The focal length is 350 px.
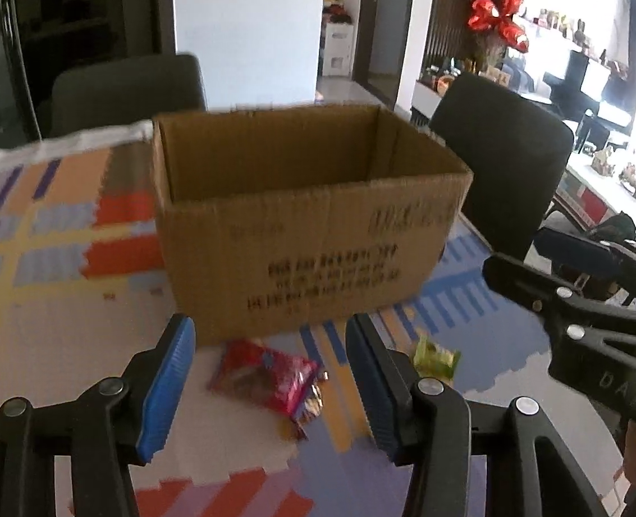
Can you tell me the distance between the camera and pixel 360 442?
24.2 centimetres

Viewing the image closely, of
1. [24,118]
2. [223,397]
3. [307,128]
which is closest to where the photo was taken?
[223,397]

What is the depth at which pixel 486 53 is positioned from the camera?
2090 mm

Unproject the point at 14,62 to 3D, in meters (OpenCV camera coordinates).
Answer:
(-1.274, -0.834, 0.855)

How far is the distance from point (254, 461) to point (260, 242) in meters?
0.161

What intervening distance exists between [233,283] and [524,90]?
3714 millimetres

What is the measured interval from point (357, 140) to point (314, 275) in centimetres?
17.4

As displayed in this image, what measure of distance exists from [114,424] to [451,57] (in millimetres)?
2849

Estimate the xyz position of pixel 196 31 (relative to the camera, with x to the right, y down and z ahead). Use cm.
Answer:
(-44.0, -86.5, 104.5)

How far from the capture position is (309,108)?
30.7cm

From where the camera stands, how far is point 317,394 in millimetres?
253

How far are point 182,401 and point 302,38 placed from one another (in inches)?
55.50

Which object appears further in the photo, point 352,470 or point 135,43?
point 135,43

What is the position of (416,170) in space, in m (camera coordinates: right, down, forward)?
(0.095, -0.082, 0.313)

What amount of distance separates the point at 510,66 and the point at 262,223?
3.454 meters

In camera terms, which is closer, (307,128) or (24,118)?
(307,128)

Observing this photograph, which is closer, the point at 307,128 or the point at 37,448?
the point at 37,448

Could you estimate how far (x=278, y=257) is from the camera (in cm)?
22.6

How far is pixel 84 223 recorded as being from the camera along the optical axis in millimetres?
364

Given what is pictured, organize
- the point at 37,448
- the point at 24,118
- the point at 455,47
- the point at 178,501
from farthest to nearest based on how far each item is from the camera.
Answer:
1. the point at 455,47
2. the point at 24,118
3. the point at 178,501
4. the point at 37,448

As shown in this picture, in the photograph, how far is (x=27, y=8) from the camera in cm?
172.1

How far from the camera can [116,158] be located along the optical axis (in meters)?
0.478

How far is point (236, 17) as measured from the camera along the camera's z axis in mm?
1063
